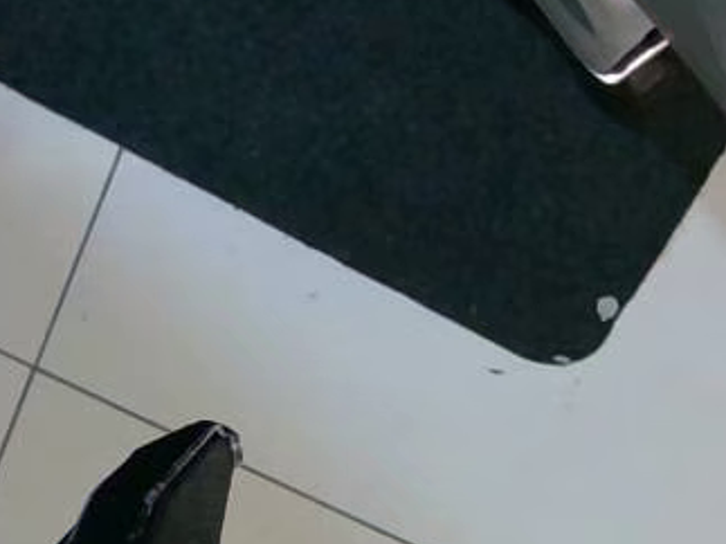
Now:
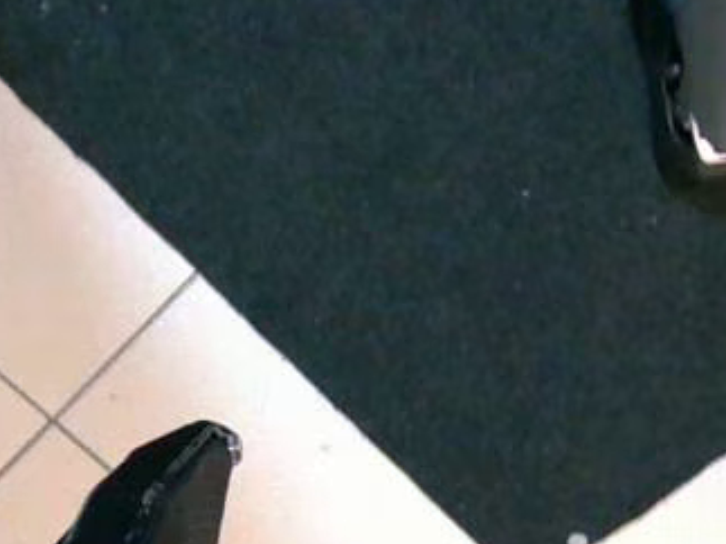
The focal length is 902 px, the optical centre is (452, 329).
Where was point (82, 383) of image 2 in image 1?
[52, 314]
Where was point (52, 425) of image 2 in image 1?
[36, 373]
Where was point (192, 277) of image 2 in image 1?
[118, 153]
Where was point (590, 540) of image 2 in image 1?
[620, 300]
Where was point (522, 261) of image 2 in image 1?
[435, 11]
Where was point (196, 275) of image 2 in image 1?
[121, 149]
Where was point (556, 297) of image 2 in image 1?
[483, 37]
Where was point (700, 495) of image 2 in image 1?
[710, 209]
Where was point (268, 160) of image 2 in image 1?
out of view
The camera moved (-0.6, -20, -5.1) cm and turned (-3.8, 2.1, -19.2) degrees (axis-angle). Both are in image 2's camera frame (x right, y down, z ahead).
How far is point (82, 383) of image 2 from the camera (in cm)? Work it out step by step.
Same point in image 1: (52, 314)
Lens distortion: small
Without the rotation = (52, 314) rotated by (3.8, -2.1, 19.2) degrees = (47, 115)
Shift in y = 115 - 383 = -268 px
Pixels from centre = 115 - 329 = -214 px
Depth = (focal length * move down - pixels from centre * move ahead) / shift = (902 * (-20) - (-214) * (-5.1)) / (-268) = (-18040 - 1091.4) / (-268) = -19131.4 / (-268) = 71.4 cm
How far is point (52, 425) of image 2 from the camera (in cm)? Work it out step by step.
Same point in image 1: (36, 373)
Lens distortion: small
Without the rotation = (36, 373) rotated by (3.8, -2.1, 19.2) degrees = (13, 167)
Shift in y = 167 - 425 = -258 px
Pixels from centre = 167 - 329 = -162 px
Depth = (focal length * move down - pixels from centre * move ahead) / shift = (902 * (-20) - (-162) * (-5.1)) / (-258) = (-18040 - 826.2) / (-258) = -18866.2 / (-258) = 73.1 cm
